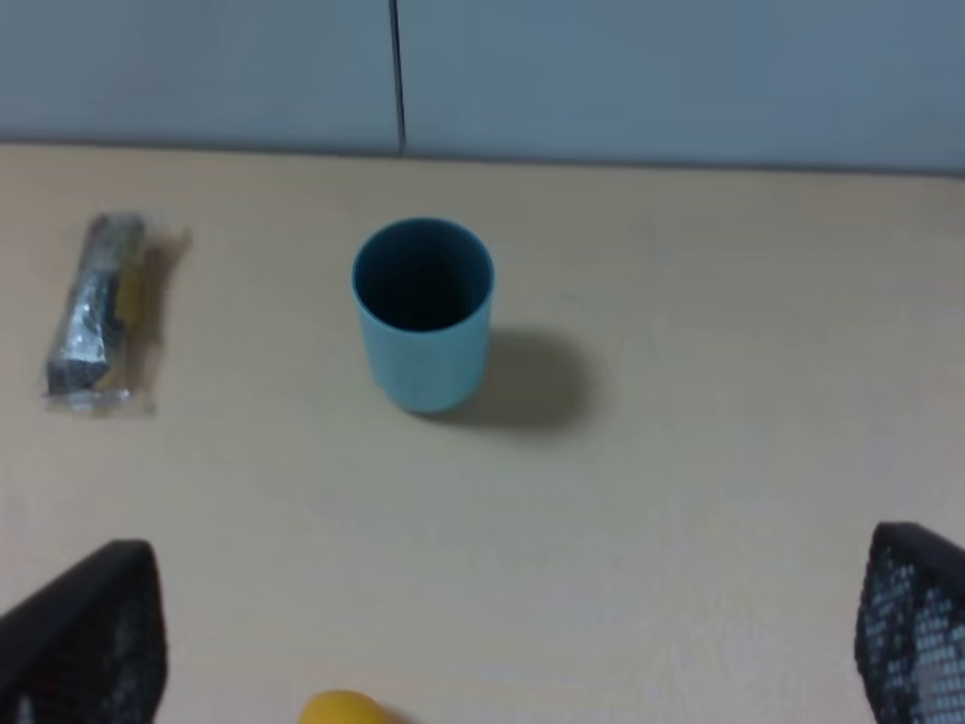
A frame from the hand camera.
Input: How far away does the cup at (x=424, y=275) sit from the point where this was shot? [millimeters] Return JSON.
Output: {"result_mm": 508}
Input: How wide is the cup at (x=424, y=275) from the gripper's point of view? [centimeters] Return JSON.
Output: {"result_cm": 6.4}
